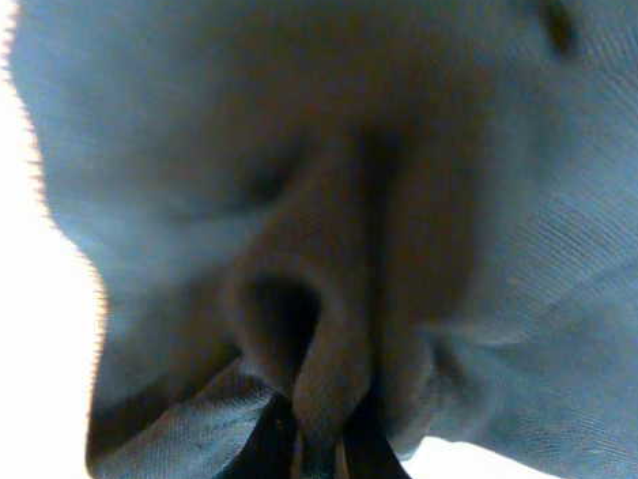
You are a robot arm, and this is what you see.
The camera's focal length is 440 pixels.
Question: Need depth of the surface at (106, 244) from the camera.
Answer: 5 inches.

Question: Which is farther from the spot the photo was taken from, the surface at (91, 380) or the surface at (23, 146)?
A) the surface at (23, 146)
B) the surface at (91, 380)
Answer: B)

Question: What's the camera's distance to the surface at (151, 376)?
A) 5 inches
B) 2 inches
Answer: A)

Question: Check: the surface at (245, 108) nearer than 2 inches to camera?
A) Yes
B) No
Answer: B)

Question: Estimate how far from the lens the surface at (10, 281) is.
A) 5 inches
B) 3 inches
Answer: A)

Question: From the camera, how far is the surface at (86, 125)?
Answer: 4 inches.

